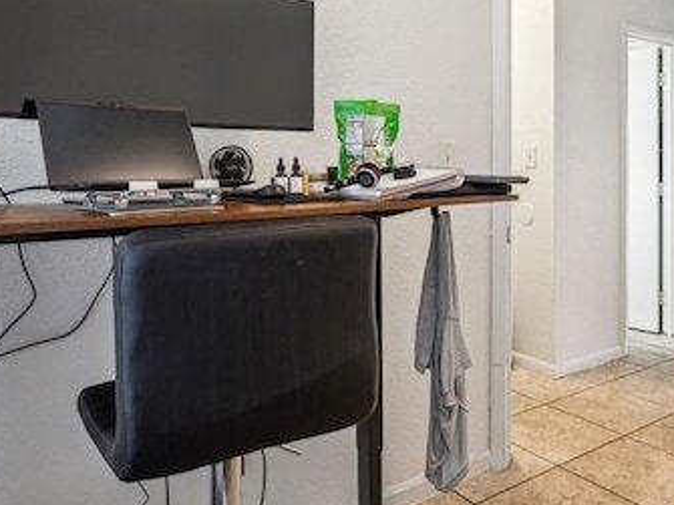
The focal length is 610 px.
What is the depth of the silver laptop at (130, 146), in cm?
125.2
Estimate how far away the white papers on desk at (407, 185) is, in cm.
137.2
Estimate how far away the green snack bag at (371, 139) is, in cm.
163.9
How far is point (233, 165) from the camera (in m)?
1.625
